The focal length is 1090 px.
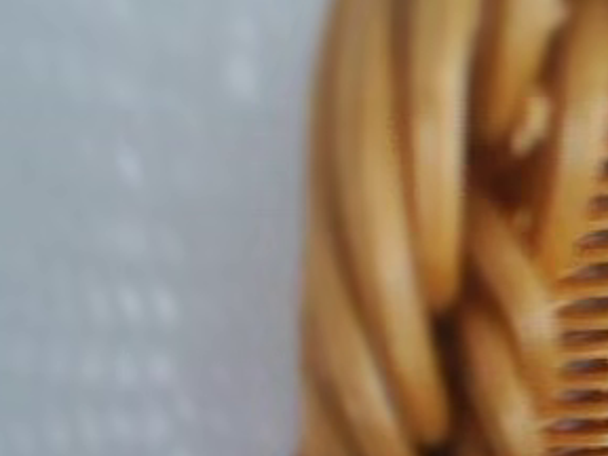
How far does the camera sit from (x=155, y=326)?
0.154m

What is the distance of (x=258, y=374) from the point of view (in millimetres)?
159

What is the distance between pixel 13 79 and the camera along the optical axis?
0.141 meters

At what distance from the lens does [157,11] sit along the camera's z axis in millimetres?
142

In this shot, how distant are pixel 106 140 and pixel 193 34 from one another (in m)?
0.018

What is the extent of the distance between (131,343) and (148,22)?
4.4cm

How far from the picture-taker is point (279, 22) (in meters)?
0.145

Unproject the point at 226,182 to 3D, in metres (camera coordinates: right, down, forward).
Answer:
(-0.010, -0.006, 0.150)

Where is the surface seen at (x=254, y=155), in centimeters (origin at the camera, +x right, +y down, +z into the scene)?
(-0.7, -1.0, 14.9)

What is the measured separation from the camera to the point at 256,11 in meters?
0.144

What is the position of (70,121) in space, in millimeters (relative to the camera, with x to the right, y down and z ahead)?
(-29, -13, 144)

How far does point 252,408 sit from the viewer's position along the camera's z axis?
16.1 cm

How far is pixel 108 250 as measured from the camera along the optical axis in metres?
0.150

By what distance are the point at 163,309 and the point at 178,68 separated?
3.3 cm

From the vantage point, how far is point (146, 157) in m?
0.147
